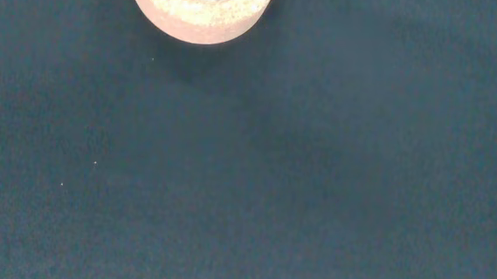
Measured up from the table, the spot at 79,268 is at zero centimetres.
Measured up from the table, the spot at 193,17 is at three centimetres.
